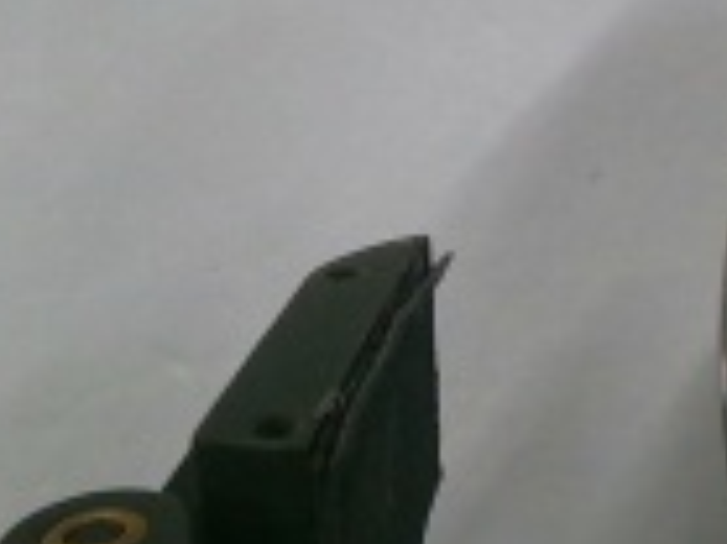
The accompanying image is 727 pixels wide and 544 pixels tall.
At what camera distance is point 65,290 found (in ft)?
0.496

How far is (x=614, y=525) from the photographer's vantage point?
0.450ft

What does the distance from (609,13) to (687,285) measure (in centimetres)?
4.2

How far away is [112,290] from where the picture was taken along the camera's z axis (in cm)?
15.1

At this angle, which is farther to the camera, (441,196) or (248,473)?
(441,196)

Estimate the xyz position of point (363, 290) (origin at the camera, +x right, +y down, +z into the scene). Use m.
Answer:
(0.000, 0.001, 0.095)

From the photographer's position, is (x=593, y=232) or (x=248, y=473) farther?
(x=593, y=232)

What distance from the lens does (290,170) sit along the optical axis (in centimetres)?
15.5

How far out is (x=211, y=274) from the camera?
5.93 inches

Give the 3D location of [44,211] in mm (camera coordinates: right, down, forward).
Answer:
(-39, -8, 155)

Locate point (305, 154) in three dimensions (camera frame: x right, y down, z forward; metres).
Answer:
(-0.007, -0.016, 0.155)

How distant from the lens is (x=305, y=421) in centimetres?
7.6

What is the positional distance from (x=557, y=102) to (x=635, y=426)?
46 mm

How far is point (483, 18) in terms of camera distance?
161 millimetres

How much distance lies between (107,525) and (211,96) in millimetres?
93

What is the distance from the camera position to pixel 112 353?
0.148 meters

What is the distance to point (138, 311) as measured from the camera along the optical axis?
0.491 feet

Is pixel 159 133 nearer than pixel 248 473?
No

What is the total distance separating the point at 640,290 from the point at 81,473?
0.235 feet
